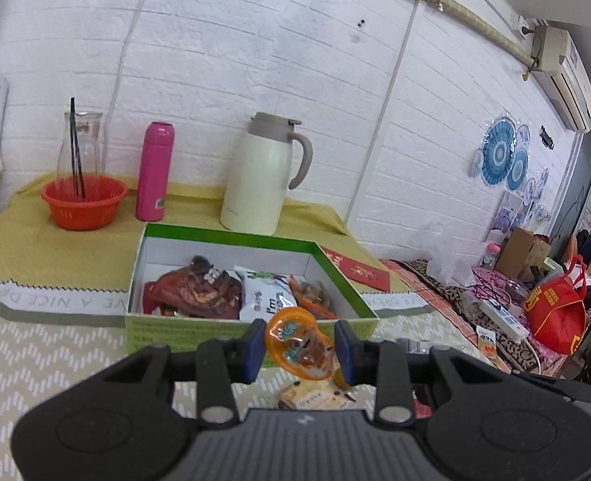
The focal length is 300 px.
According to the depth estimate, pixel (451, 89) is 819 millimetres from the camera.
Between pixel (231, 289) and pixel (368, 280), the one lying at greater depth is pixel (368, 280).
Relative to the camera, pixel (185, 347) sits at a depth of 267 millimetres.
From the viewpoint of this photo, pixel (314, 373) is 143 millimetres away.
